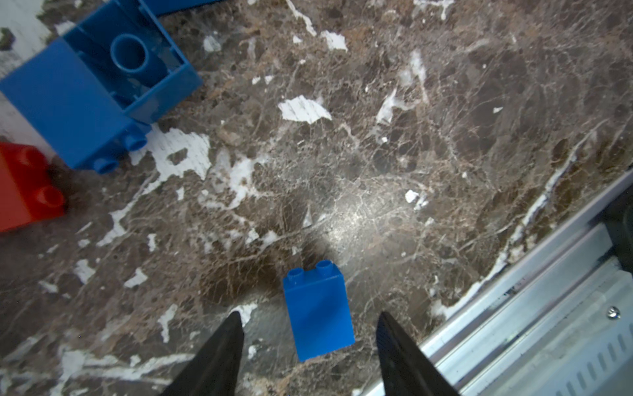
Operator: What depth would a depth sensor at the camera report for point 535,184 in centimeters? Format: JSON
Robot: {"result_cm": 15.1}
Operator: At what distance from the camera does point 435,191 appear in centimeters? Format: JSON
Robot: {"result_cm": 13.8}
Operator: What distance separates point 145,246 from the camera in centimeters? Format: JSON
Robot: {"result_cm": 11.3}
